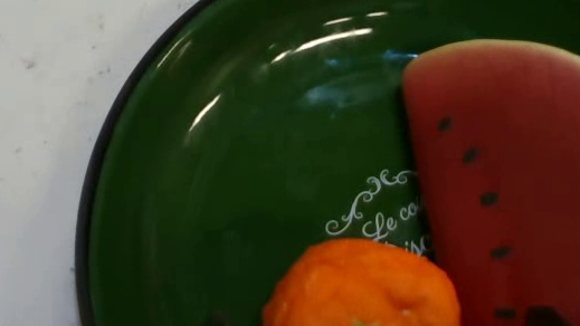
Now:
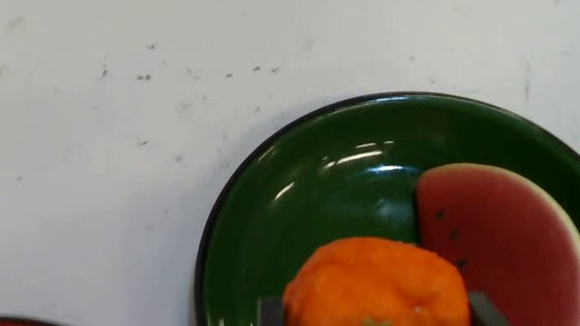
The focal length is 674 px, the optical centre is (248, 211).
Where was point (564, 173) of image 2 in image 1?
out of view
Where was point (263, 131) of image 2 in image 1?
[161, 15]
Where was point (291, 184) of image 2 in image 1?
[216, 98]
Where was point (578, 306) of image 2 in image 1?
out of view
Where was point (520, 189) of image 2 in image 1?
[574, 72]
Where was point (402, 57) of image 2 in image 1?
out of view
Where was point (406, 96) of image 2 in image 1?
out of view
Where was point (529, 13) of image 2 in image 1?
out of view
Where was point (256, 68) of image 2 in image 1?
out of view
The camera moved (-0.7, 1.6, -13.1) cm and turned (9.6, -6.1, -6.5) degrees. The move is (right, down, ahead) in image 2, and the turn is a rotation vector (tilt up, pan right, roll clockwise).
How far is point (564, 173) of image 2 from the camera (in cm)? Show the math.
Match in image 1: out of view, so can't triangulate
Depth by eye ≈ 35.8 cm
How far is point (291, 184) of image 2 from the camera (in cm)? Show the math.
Match in image 1: (216, 98)
Lens distortion: small
Without the rotation = (216, 98) rotated by (-9.6, 6.1, 6.5) degrees = (294, 213)
Shift in y = 213 - 184 = 29 px
Pixels from centre = 213 - 211 = 2 px
Depth = (focal length · move down - pixels from centre · move ahead) / shift = (674 · 1.6 - 2 · (-13.1)) / 29 = (1078.4 - (-26.2)) / 29 = 1104.6 / 29 = 38.1 cm
